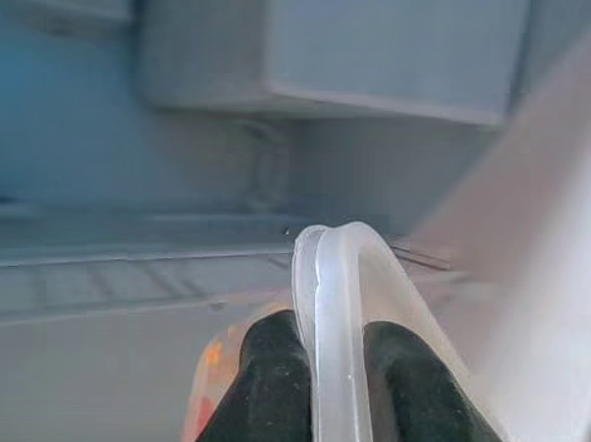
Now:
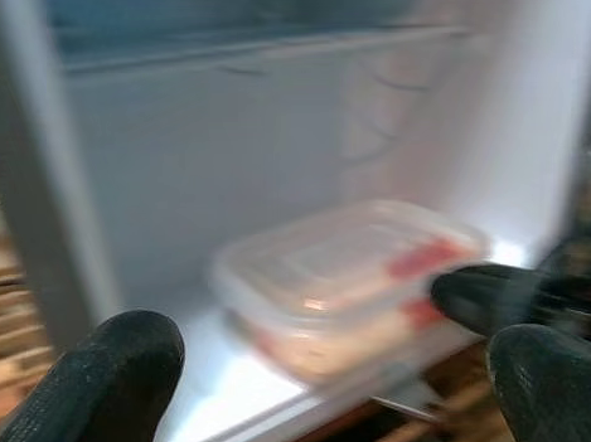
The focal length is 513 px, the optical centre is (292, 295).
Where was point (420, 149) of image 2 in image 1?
hidden
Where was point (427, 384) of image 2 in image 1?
out of view
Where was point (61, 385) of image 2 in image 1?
on the gripper
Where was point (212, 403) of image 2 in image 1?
out of view
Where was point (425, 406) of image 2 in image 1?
out of view
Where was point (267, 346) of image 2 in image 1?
out of view
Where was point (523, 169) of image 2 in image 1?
out of view
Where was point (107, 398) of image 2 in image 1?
on the gripper
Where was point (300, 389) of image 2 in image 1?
out of view
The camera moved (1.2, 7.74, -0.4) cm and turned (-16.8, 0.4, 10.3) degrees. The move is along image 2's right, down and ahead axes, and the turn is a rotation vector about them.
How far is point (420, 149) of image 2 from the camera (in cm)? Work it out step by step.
Match in image 1: hidden, so can't triangulate
Depth ≈ 51.5 cm
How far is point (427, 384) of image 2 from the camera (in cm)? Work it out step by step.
Match in image 1: out of view, so can't triangulate
Depth ≈ 39.1 cm
